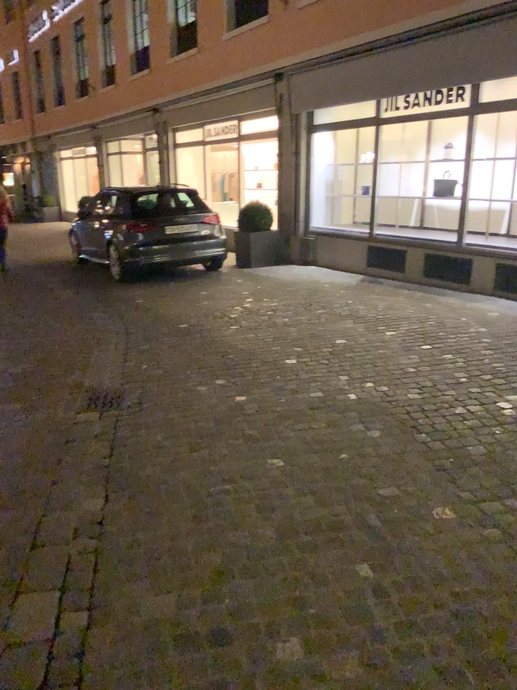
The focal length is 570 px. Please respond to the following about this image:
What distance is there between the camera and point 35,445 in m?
3.23

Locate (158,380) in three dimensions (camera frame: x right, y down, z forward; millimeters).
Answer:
(-739, 319, 4285)

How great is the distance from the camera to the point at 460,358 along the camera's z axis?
4426 mm

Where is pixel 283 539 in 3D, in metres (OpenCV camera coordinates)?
(0.10, 0.81, 2.30)

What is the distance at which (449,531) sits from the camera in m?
2.33

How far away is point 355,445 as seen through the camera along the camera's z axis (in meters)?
3.11

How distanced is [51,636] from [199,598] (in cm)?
49

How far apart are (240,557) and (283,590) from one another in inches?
9.8

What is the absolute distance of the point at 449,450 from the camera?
3021mm

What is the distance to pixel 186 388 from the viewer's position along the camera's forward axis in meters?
4.10

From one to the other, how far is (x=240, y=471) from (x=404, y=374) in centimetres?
177

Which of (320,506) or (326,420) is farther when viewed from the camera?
(326,420)

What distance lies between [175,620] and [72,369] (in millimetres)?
3000

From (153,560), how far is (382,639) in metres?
0.90

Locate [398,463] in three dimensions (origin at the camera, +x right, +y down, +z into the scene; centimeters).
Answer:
(71, 64, 289)

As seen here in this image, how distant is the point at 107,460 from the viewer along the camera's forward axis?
3041mm

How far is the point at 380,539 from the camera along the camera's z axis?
229 cm

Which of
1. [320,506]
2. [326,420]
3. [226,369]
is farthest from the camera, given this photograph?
[226,369]

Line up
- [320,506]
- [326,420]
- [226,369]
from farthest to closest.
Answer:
[226,369] > [326,420] > [320,506]

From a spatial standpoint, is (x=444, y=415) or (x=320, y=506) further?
(x=444, y=415)

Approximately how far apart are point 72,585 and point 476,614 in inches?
55.4

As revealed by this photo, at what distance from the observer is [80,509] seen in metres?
2.58
